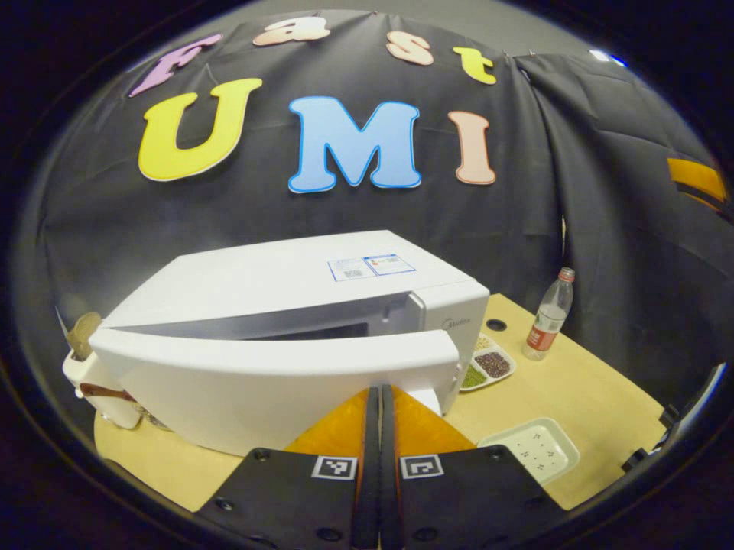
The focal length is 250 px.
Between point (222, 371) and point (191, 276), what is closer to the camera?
point (222, 371)

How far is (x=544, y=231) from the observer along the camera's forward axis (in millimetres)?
729

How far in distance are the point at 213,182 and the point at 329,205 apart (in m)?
0.29

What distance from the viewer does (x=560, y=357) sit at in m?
0.40

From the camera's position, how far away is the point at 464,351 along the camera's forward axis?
24.6 centimetres

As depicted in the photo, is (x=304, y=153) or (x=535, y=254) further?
(x=535, y=254)

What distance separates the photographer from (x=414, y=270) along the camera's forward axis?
259mm

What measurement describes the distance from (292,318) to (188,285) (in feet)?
0.51

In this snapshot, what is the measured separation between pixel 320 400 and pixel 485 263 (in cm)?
75.9

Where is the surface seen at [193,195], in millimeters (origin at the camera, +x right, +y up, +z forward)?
(-398, 205, 424)

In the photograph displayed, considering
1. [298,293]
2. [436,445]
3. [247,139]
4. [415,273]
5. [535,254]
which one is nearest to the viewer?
[436,445]

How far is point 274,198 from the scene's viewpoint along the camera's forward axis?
504 millimetres

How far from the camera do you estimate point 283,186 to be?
50.1 cm

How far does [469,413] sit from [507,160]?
2.832 feet

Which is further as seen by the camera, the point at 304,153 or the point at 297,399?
the point at 304,153

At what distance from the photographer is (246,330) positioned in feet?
0.59

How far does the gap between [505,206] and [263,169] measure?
743 mm

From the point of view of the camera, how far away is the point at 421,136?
56.9cm

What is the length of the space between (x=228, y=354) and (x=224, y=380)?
1.9 cm

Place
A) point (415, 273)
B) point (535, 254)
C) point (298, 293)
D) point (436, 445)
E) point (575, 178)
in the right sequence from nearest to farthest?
point (436, 445) → point (298, 293) → point (415, 273) → point (575, 178) → point (535, 254)

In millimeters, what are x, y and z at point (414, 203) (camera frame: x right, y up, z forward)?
(124, 219, 622)

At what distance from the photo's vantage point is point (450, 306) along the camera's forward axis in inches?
8.02

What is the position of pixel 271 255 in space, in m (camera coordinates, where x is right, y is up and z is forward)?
(-0.131, 0.031, 0.316)
